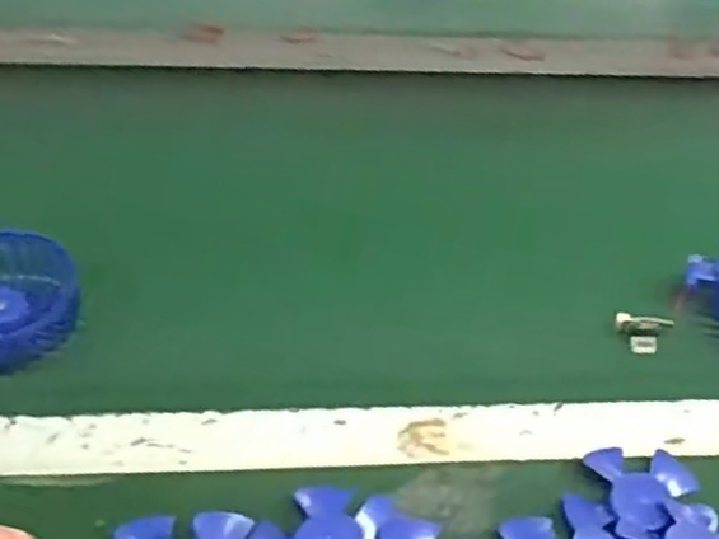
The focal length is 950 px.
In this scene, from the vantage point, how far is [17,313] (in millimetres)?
561

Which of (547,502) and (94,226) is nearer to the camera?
(547,502)

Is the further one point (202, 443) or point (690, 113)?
point (690, 113)

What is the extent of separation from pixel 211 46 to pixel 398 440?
0.418 metres

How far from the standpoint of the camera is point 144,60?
79.5cm

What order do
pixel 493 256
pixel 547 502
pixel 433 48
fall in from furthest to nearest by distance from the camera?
pixel 493 256
pixel 433 48
pixel 547 502

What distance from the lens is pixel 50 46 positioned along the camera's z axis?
77.5cm

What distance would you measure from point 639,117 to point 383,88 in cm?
22.8

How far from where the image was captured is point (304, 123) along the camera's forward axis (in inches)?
32.96

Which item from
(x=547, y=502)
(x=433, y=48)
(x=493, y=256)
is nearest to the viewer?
(x=547, y=502)

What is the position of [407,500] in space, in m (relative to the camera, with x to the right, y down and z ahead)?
(0.025, 0.113, 0.467)

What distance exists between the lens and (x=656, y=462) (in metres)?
0.467

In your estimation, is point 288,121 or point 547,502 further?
point 288,121

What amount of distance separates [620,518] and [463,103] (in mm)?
476

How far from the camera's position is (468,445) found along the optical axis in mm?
493

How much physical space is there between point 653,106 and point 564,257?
0.168 m

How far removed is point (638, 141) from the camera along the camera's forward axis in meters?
0.833

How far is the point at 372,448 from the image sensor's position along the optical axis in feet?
1.623

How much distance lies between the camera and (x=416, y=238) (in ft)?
2.931

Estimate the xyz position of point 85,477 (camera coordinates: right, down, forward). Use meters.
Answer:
(-0.132, 0.102, 0.490)

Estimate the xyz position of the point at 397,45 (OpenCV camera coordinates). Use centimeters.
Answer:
(3.3, -18.6, 78.4)

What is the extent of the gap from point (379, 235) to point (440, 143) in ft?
0.343

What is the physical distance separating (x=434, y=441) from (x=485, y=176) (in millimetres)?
422
